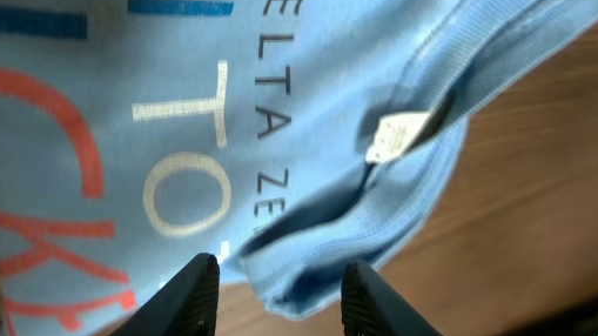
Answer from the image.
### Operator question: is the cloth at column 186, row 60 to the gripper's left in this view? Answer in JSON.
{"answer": true}

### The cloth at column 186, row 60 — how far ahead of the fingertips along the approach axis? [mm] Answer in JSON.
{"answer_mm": 51}

